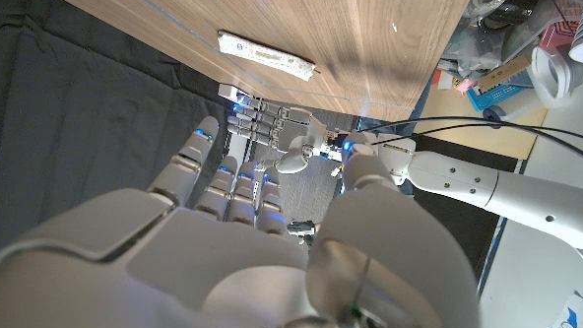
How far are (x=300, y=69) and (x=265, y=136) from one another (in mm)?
147

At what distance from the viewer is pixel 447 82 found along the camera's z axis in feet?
3.363

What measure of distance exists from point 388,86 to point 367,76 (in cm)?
5.4

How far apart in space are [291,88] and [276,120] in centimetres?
23.1

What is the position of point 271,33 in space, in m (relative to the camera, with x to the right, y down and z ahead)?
(-0.035, -0.205, 0.376)

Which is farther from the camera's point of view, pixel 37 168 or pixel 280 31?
pixel 37 168

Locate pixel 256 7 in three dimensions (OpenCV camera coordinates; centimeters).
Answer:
(-5.0, -20.6, 31.5)

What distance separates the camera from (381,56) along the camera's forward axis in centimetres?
35.4

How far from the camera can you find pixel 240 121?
48.5 cm

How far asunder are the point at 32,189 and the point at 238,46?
69.9 centimetres

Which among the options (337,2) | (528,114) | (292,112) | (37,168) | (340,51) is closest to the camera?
(337,2)

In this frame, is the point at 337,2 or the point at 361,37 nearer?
the point at 337,2

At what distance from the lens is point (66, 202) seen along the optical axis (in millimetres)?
660

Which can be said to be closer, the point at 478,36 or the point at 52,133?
the point at 52,133

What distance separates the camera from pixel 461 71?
918 mm

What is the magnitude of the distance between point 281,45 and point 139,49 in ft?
1.801

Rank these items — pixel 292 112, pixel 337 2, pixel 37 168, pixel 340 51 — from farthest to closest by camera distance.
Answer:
pixel 37 168 → pixel 292 112 → pixel 340 51 → pixel 337 2

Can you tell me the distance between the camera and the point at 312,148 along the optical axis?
448mm

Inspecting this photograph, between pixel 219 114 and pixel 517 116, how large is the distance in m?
1.257

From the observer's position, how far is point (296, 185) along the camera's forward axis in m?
1.910

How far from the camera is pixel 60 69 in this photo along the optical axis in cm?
54.9

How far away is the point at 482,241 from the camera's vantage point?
3.887 feet

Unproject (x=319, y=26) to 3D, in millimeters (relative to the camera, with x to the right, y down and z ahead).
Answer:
(39, -181, 317)
